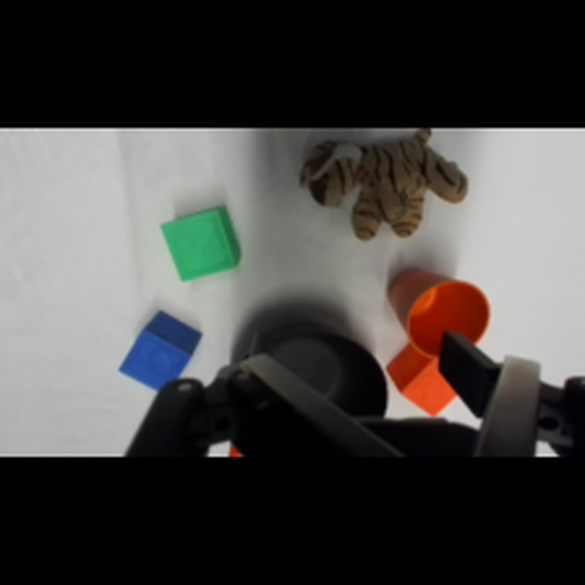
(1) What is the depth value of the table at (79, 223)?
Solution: About 32.9 cm.
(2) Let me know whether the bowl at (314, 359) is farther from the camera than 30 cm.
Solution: Yes
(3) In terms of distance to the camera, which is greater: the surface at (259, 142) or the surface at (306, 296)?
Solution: The surface at (306, 296) sits farther back.
